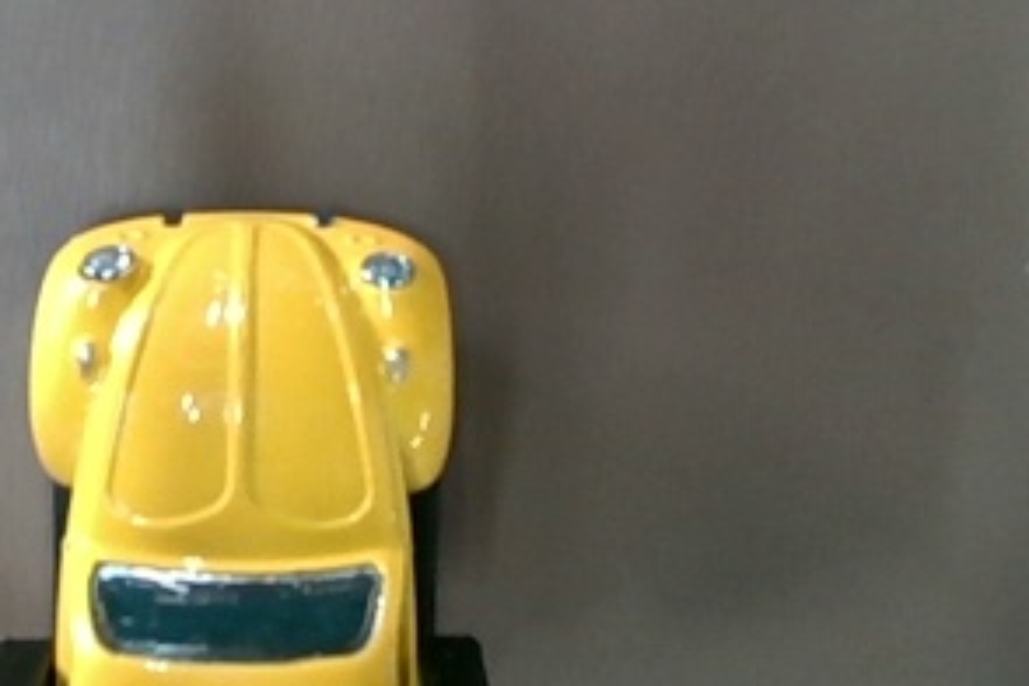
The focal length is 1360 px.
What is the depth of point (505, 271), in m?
0.17
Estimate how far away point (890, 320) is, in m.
0.17
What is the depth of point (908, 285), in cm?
16.8
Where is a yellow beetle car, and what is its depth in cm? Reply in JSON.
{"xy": [243, 372], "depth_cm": 14.4}
